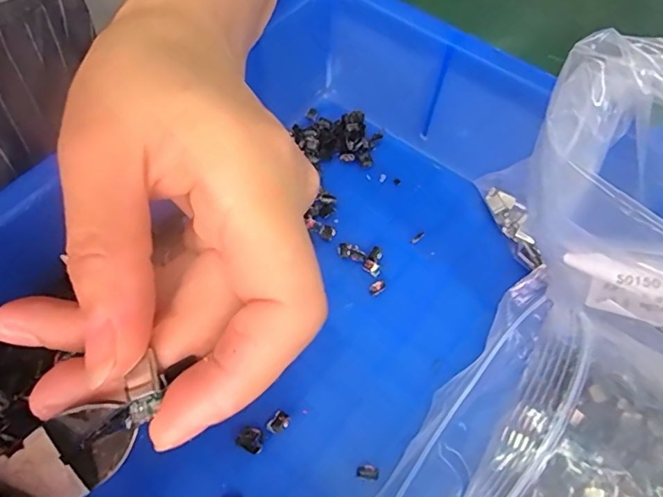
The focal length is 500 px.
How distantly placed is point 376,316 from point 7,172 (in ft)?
0.596

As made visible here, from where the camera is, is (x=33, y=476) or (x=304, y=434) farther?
(x=304, y=434)

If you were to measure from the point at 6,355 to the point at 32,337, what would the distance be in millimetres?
91

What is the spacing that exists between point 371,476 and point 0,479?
137mm

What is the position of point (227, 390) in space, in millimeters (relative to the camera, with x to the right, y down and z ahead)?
(-22, 30, 106)

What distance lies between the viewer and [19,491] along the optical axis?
0.378ft

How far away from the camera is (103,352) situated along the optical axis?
0.361 feet

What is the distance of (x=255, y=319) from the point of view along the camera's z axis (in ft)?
0.351

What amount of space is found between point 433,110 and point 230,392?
0.719 feet

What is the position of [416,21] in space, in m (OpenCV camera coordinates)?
(0.043, -0.115, 0.252)

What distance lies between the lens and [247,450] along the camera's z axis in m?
0.211

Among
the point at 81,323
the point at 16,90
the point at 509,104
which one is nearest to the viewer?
the point at 81,323

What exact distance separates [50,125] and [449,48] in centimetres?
19.6

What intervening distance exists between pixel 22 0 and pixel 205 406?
181mm

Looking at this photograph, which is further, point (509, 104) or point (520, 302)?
point (509, 104)

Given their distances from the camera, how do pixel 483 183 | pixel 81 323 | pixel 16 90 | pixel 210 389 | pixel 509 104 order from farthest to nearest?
pixel 483 183 → pixel 509 104 → pixel 16 90 → pixel 81 323 → pixel 210 389

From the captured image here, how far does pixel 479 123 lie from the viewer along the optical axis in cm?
26.6

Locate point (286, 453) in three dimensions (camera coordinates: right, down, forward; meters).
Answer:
(-0.019, 0.087, 0.211)

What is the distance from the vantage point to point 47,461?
11.4cm

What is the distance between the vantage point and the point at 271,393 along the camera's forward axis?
221 mm

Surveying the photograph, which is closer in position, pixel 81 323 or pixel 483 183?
pixel 81 323

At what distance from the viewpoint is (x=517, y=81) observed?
0.237 m

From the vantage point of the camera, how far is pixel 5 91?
0.206 meters
